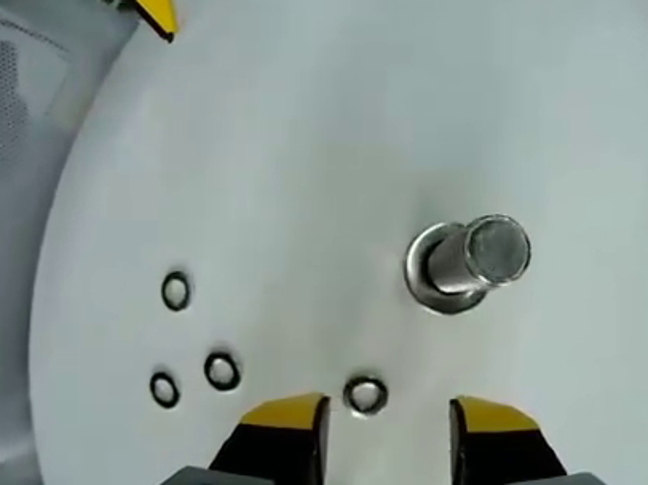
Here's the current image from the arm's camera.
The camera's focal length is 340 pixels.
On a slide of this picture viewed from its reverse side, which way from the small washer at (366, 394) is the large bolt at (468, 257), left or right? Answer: left
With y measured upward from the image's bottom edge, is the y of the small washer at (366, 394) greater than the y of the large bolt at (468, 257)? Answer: no
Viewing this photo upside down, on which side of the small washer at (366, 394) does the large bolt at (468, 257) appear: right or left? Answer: left
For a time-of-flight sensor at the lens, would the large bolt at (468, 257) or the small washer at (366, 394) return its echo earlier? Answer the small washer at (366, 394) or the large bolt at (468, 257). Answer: the large bolt
